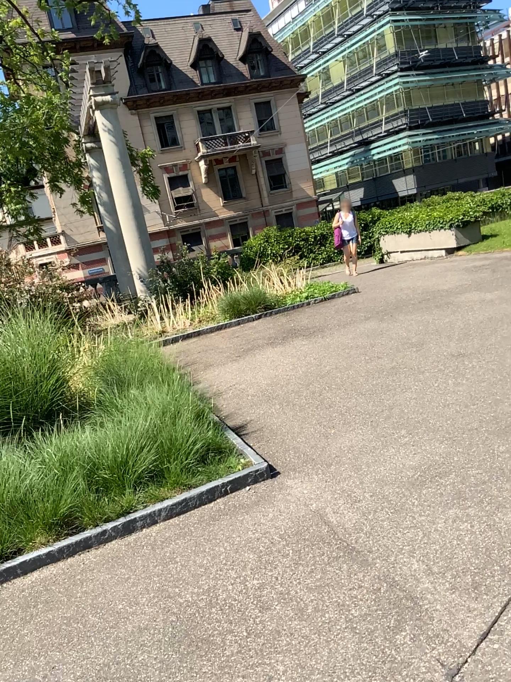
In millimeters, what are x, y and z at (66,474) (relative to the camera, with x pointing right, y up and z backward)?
(-1078, -807, -3230)

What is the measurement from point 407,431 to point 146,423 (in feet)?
5.29

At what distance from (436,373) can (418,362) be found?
0.38 meters

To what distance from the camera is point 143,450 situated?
3393 millimetres

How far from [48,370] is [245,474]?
2.16 m

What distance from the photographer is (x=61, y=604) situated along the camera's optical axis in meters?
2.54

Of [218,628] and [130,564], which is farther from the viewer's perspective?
[130,564]

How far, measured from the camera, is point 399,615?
197cm

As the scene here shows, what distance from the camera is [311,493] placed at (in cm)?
301

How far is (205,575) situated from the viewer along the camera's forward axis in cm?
250

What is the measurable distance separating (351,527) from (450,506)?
17.9 inches

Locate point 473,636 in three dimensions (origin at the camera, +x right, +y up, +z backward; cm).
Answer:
(70, -97, -179)

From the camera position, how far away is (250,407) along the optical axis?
14.7 feet

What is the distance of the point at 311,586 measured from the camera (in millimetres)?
2246

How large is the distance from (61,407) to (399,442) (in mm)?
2557

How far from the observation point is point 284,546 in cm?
257

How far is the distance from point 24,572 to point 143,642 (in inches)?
40.3

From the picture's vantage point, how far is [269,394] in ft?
15.5

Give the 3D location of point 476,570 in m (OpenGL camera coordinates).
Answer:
(0.82, -0.88, -2.09)
